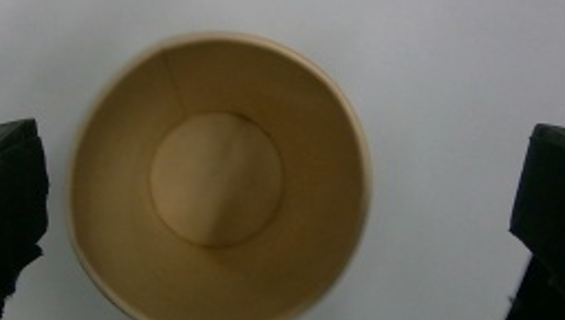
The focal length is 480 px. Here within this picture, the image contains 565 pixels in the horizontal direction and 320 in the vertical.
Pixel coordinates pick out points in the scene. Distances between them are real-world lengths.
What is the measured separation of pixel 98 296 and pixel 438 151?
151 millimetres

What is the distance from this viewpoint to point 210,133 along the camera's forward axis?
0.192 m

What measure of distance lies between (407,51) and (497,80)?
0.041 metres

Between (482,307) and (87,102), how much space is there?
0.183 m

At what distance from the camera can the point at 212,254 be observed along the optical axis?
18.1 centimetres

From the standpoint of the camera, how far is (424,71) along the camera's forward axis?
209mm

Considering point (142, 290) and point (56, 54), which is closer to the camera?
point (142, 290)

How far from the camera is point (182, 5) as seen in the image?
0.636 ft

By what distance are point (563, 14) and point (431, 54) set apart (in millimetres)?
63

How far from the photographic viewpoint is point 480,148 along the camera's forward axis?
21.2 centimetres

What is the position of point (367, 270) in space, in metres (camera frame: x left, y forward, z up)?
(-0.034, 0.204, -0.045)

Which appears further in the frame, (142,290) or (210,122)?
(210,122)

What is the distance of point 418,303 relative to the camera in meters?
0.207

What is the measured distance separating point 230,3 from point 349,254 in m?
0.125

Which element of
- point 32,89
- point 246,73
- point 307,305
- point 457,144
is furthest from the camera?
point 457,144

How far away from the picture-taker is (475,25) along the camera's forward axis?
0.696 ft

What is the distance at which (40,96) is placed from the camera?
0.607 ft

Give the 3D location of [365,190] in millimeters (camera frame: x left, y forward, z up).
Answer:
(-19, 118, -7)

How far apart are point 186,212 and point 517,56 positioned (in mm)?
156

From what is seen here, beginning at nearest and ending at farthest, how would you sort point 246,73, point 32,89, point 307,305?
point 307,305, point 246,73, point 32,89

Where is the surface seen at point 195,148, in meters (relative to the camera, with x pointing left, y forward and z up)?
(0.035, 0.191, 0.005)

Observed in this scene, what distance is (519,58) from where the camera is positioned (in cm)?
21.5

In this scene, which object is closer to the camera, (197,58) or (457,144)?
(197,58)
